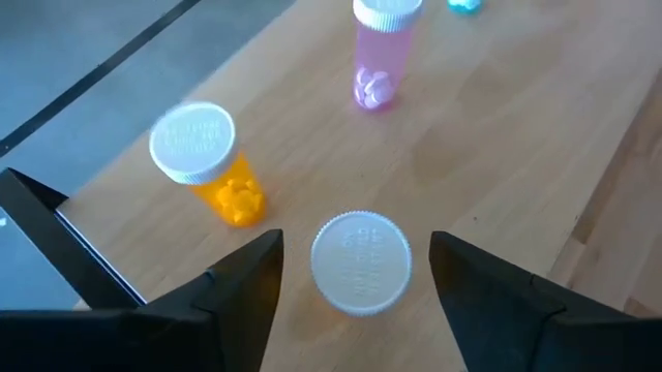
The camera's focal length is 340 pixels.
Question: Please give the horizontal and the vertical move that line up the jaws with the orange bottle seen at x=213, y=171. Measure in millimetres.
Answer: left by 46 mm and up by 26 mm

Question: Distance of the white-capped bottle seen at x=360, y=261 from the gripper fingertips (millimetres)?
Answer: 25 mm

